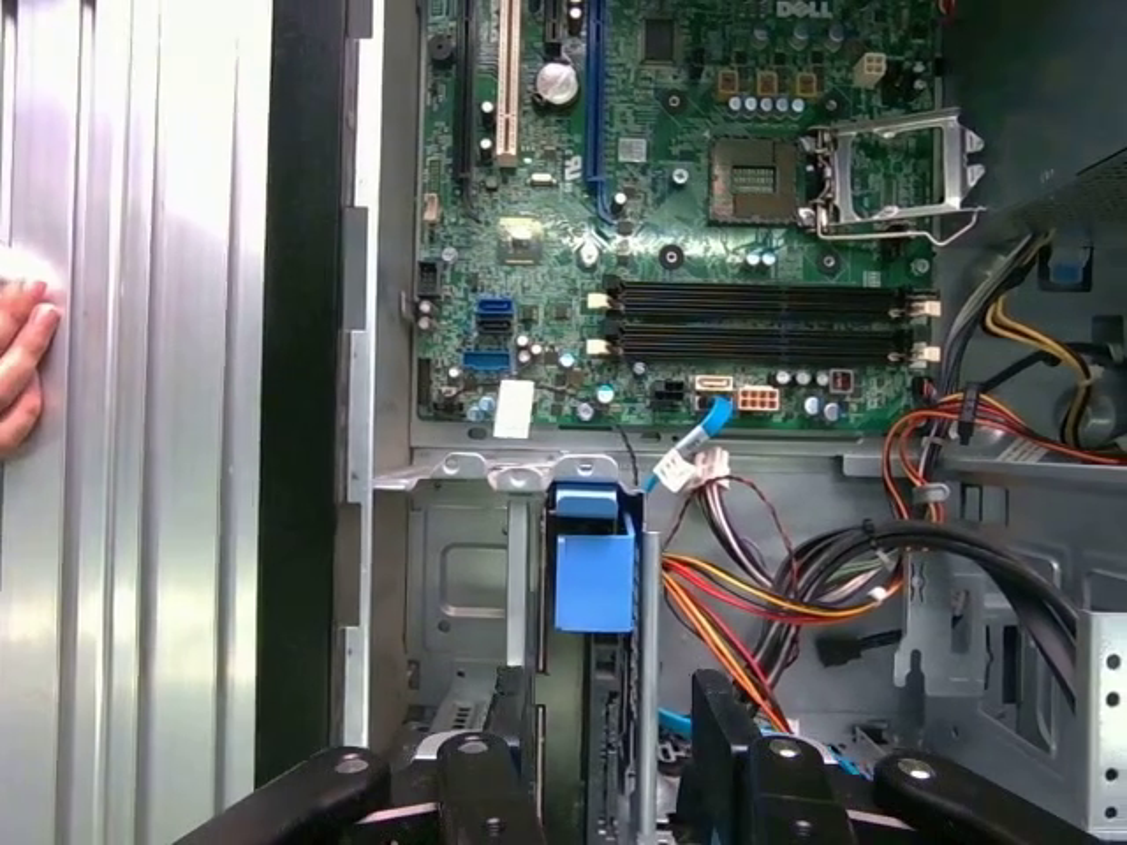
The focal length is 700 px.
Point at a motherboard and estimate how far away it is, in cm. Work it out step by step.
Position in the image: (627, 256)
Edges: (420, 208), (899, 216)
Size in pixels = sqrt((899 - 420)**2 + (216 - 208)**2) = 479 px
True size ~ 22.1 cm
Depth = focal length * true size / size in pixels = 700 * 22.1 / 479 = 32.3 cm
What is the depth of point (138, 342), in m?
0.350
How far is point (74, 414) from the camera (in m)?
0.350
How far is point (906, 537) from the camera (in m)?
0.282
